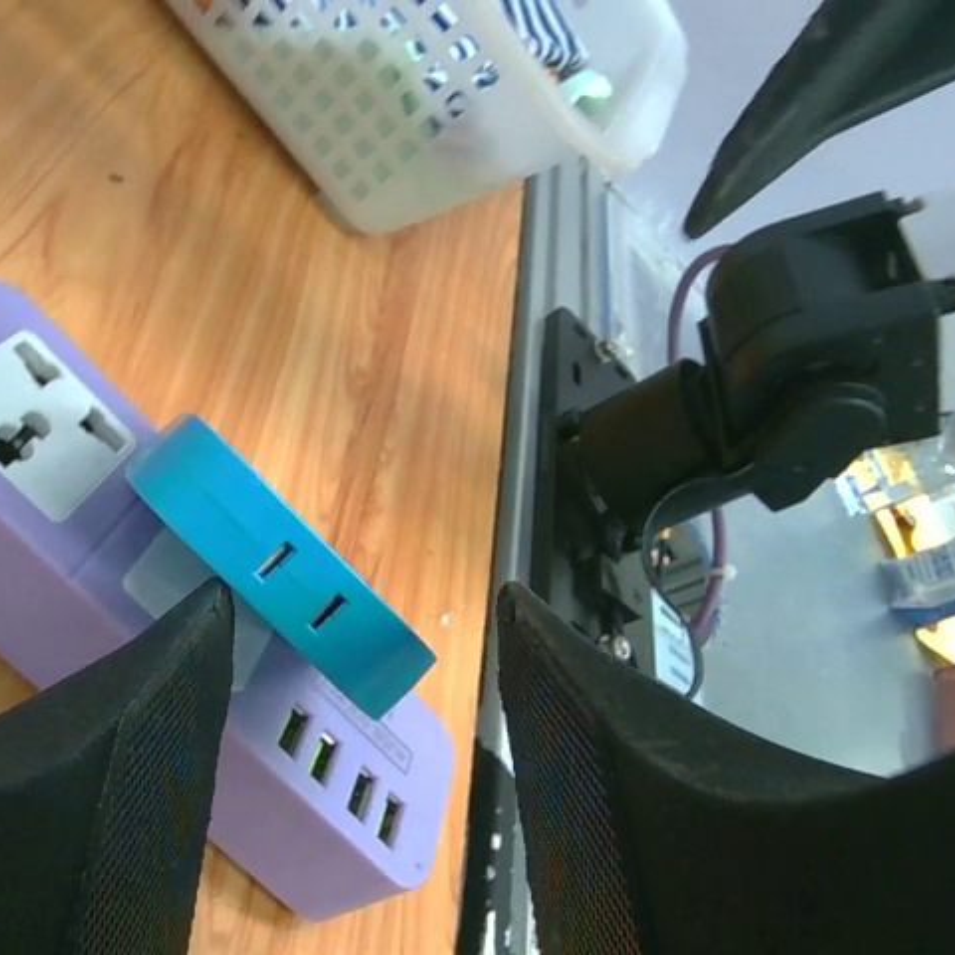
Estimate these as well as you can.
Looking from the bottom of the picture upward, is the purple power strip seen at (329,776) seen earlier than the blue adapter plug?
yes
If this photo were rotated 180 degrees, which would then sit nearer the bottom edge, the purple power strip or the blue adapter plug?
the blue adapter plug
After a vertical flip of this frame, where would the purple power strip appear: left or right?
left
